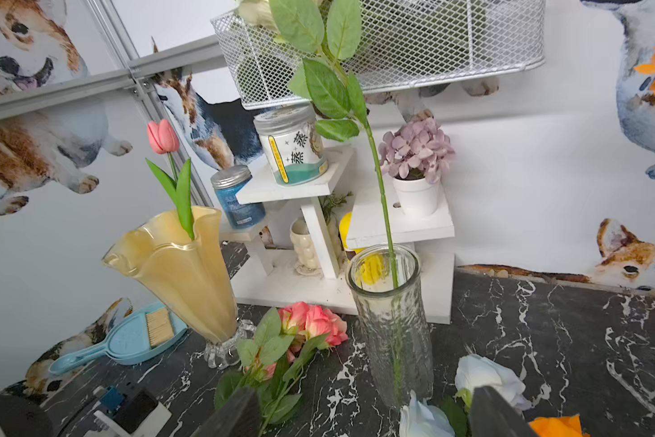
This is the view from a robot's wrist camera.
- How far to the left or right of where the gripper is pointing is the white roses seen at (428,433)?
Options: 6 centimeters to the right | 6 centimeters to the left
- 6 centimeters to the right
- Compute the up-down displacement of the white roses seen at (428,433) from the gripper's pointing axis in the gripper frame.
Options: 21 centimeters down | 21 centimeters up
- 21 centimeters down
- how much further forward from the fingertips to the white roses seen at (428,433)
Options: 12 centimeters | 26 centimeters | 57 centimeters
- 12 centimeters
